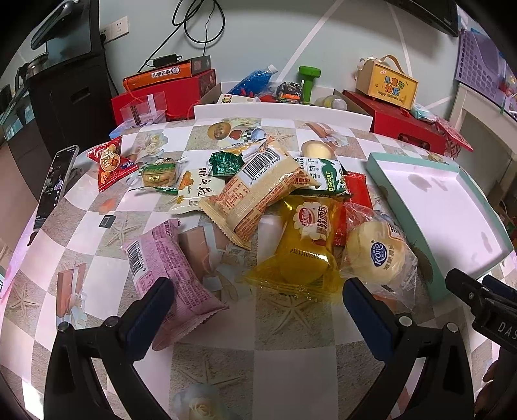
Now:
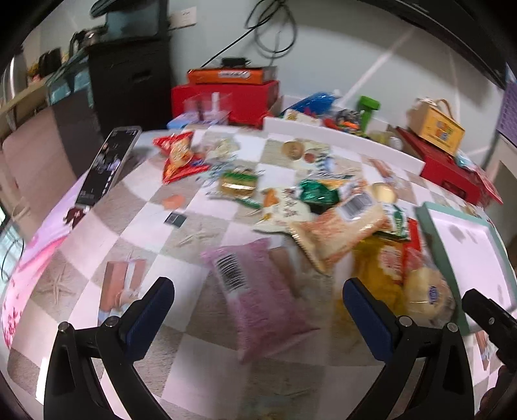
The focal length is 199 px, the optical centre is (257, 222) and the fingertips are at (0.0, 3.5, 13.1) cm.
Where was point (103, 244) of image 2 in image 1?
[54, 257]
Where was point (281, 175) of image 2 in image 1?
[205, 157]
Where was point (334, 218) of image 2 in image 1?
[236, 183]
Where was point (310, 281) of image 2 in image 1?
[228, 257]
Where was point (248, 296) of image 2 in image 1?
[145, 278]
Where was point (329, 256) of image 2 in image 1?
[237, 226]
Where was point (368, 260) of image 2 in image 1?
[287, 223]
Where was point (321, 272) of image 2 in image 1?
[240, 246]
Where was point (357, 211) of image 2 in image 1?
[262, 170]
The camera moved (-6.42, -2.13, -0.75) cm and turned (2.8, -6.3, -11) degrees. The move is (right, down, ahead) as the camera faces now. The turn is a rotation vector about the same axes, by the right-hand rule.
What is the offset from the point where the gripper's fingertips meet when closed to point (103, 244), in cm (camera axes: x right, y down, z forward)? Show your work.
Match in image 1: (54, 257)
Lens distortion: too large to triangulate
Depth by eye ≈ 18.5 cm
Right of the camera ≈ -18.4 cm
Down from the camera ≈ 2.6 cm
From the fingertips = (right, down, depth) − fingertips = (-18.4, 2.6, 18.5) − (0.0, 3.5, 13.1) = (-18.4, -0.9, 5.4) cm
Would the fingertips close on that exact spot? no
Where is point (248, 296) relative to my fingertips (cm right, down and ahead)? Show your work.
Match in image 1: (145, 278)
Lens distortion: too large to triangulate
Depth by eye ≈ 13.3 cm
Right of the camera ≈ -0.7 cm
Down from the camera ≈ 5.2 cm
From the fingertips = (right, down, depth) − fingertips = (-0.7, 5.2, 13.3) − (0.0, 3.5, 13.1) = (-0.7, 1.7, 0.2) cm
Would the fingertips close on that exact spot? maybe
